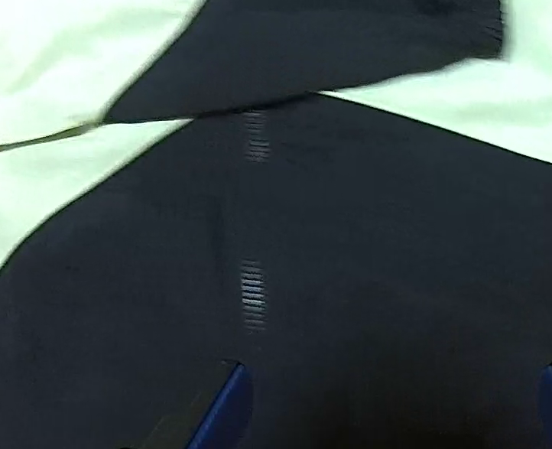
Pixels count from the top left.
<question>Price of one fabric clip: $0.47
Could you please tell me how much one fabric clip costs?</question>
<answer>One fabric clip costs $0.47.</answer>
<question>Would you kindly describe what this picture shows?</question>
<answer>A close view shows dark fabric lying on a pale, greenish-white surface, with parts of a blue-edged gripper visible along the bottom and right edges.</answer>
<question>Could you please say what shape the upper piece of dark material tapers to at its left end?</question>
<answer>It tapers to a point at its left end.</answer>
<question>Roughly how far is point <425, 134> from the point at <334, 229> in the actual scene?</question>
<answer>77 mm</answer>
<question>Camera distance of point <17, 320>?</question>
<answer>314 mm</answer>
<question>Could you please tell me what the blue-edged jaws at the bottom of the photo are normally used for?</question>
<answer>They are normally used for gripping and holding things.</answer>
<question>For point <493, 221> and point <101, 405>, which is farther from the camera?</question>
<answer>point <101, 405></answer>
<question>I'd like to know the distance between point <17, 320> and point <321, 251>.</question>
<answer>238 mm</answer>
